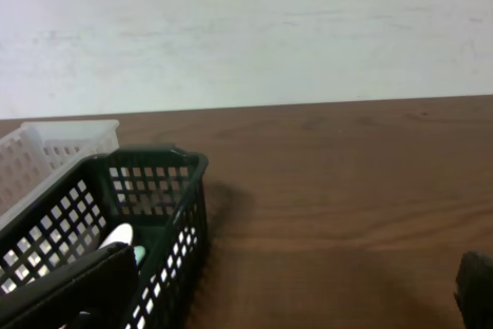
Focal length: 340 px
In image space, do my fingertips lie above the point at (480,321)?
Yes.
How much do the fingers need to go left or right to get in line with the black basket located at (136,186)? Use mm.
Approximately 158 mm to the left.
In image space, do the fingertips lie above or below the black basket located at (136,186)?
The fingertips appear below the black basket located at (136,186) in the shot.
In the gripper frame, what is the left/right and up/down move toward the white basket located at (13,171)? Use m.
The gripper should go 0.306 m to the left and 0.103 m down.
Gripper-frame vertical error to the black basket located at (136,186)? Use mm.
For the arm to point straight at the black basket located at (136,186), its up/down shift in the tool frame is 102 mm down.
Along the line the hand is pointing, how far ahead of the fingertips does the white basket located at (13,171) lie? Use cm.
It's 25.0 cm.
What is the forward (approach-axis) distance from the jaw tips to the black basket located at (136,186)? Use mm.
About 219 mm along the axis.
